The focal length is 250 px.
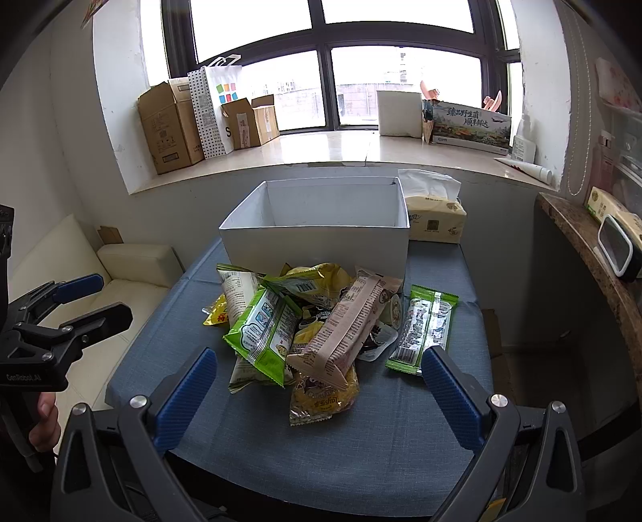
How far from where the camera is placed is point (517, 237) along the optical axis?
0.512 metres

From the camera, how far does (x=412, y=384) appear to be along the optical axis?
0.869 feet

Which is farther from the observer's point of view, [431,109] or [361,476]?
[431,109]

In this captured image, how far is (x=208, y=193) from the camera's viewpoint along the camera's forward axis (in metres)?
0.678

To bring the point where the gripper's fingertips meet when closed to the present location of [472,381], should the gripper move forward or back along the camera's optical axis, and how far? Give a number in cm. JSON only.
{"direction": "back", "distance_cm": 5.5}

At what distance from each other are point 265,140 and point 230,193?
385mm

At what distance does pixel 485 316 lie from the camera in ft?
2.284

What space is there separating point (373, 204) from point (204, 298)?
0.385 m

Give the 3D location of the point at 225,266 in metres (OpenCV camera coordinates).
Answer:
(-0.137, -0.018, 0.355)

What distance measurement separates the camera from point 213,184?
2.142 ft

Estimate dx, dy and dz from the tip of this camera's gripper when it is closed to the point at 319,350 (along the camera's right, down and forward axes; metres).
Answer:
(0.003, 0.037, 0.115)

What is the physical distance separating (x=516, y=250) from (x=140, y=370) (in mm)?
928

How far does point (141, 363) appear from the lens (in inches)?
12.70

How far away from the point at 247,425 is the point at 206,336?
0.543ft

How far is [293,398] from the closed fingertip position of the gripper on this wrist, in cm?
16.9

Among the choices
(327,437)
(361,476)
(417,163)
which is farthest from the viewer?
(417,163)

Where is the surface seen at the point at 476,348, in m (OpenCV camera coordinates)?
(0.222, 0.098, 0.282)

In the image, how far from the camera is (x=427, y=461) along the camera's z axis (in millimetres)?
190

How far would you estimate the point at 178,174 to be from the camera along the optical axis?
29.72 inches

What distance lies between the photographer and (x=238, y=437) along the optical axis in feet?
0.780

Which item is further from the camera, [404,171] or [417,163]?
[417,163]

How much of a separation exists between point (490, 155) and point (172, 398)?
0.942 m

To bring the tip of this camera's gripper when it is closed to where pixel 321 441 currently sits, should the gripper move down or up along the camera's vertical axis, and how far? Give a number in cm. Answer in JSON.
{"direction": "down", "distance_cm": 14.4}

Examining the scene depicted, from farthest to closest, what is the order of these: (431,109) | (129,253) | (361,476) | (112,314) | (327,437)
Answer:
1. (129,253)
2. (431,109)
3. (327,437)
4. (361,476)
5. (112,314)

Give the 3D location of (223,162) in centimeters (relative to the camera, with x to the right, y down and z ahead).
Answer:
(-31.6, -39.5, 73.5)

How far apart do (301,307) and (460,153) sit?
25.43 inches

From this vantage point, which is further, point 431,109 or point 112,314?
point 431,109
